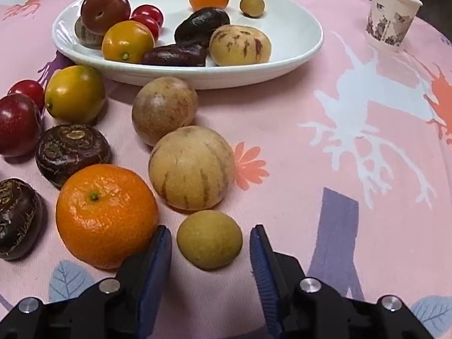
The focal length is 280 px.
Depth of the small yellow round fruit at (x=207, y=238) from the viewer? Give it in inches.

4.3 in.

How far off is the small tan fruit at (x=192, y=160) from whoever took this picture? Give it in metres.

0.118 m.

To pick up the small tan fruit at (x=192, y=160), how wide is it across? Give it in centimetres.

3.9 cm.

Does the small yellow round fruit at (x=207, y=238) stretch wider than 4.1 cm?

No.

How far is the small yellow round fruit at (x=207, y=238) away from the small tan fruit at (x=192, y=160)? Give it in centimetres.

3.3 cm.

